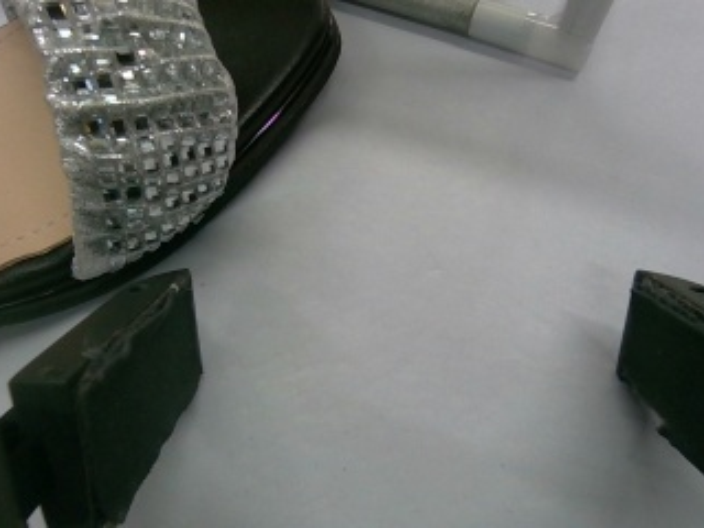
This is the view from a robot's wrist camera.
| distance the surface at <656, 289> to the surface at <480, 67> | 93mm. |
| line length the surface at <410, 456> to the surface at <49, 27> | 96mm. |
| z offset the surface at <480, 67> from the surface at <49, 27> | 70mm. |
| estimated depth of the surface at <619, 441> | 94mm. |
